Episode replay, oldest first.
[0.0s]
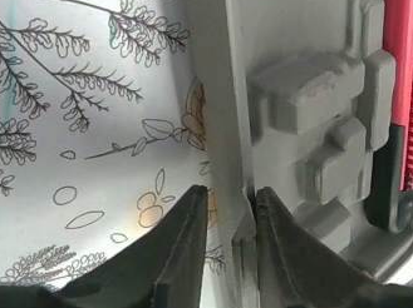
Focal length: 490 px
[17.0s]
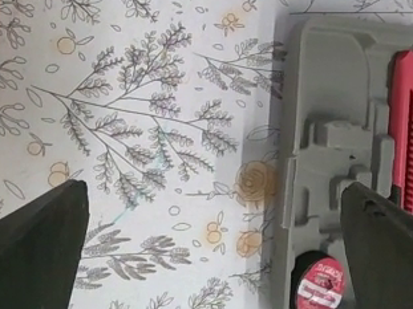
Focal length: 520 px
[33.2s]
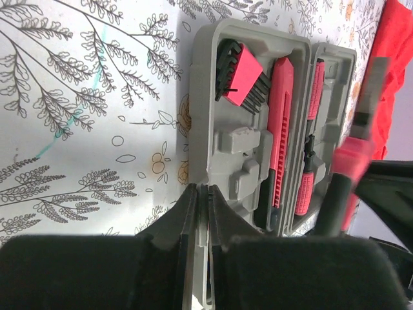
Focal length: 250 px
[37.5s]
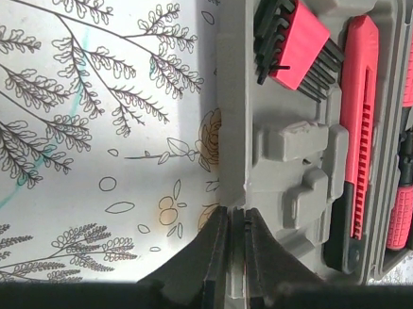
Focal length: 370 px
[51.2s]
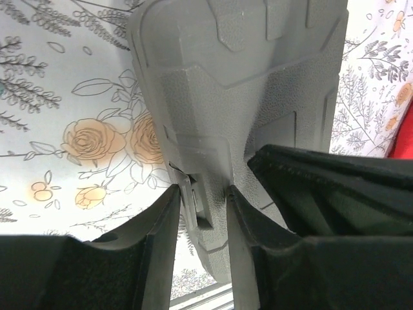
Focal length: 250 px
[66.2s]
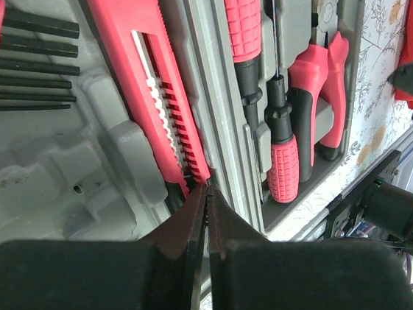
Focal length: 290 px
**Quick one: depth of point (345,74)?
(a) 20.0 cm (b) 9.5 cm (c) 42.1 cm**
a

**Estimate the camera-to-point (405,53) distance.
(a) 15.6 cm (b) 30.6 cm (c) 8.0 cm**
b

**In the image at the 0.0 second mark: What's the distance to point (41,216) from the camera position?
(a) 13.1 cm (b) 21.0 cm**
a

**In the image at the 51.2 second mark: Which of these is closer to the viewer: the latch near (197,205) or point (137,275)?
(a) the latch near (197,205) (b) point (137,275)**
b

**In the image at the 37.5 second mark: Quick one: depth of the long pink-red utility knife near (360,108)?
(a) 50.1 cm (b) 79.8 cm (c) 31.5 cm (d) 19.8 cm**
d

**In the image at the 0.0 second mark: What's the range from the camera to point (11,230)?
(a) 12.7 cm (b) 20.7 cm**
a

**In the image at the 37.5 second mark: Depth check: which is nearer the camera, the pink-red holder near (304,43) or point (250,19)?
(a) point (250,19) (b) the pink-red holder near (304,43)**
a

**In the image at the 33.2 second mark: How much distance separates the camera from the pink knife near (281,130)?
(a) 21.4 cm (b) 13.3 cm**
a

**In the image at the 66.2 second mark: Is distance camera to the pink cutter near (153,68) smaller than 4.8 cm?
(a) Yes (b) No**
b

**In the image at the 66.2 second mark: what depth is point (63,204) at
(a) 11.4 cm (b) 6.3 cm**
a

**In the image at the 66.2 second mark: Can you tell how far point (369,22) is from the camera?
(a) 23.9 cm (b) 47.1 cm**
a

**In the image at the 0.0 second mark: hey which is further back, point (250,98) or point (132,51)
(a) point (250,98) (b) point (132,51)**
a

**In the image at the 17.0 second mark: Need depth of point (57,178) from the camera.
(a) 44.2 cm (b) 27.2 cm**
b

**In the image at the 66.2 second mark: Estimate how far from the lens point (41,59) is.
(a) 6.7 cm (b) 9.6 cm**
b

